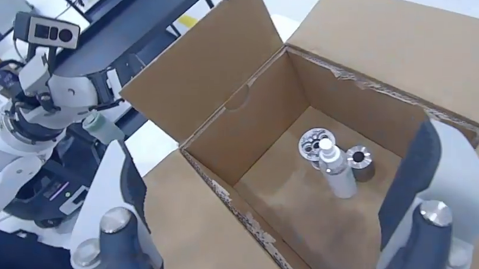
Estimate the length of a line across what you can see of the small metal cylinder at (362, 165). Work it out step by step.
Actual span ≈ 5.7 cm
Opposite edges: (354, 146), (369, 180)
Span in the image = √((369 − 354)² + (180 − 146)²) = 37 px
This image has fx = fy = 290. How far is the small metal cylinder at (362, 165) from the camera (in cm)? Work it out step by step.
Depth = focal length × actual span / span in the image = 290 × 5.7 / 37 = 44.7 cm
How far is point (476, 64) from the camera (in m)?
0.307
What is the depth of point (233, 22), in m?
0.408
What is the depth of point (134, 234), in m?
0.078
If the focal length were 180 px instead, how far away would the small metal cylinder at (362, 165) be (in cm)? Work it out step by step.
Depth = focal length × actual span / span in the image = 180 × 5.7 / 37 = 27.7 cm
